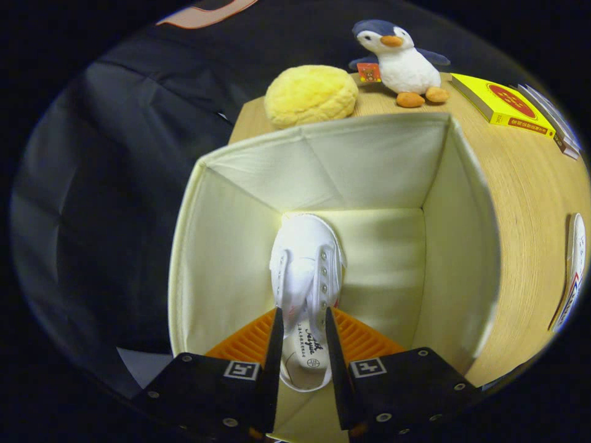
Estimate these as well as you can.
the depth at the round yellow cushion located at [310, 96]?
I'd estimate 0.23 m.
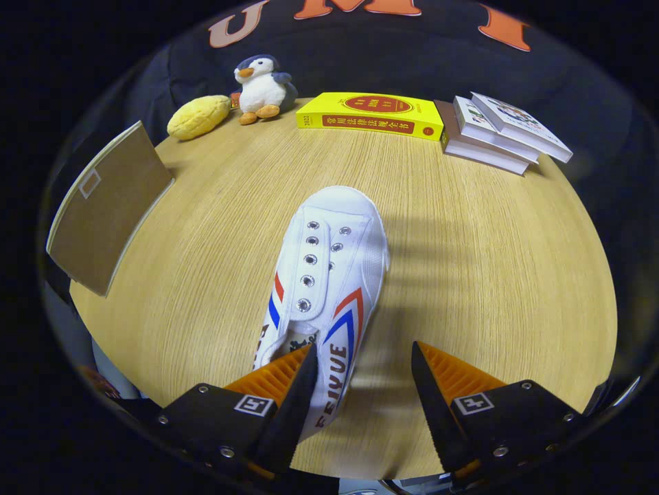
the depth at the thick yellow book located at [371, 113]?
I'd estimate 0.31 m.
